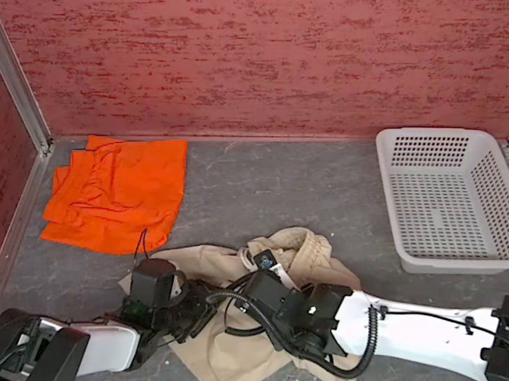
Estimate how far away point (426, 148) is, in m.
1.144
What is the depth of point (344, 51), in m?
1.071
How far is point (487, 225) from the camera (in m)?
1.059
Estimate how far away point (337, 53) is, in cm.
107.4
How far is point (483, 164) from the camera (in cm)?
111.2
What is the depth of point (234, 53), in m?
1.074
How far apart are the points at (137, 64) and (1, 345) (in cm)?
75.2
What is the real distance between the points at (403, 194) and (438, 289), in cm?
23.4
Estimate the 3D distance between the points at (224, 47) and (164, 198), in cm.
35.6
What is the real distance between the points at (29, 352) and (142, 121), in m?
0.793
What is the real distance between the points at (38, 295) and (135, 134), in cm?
47.5
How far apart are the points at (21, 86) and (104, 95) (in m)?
0.180
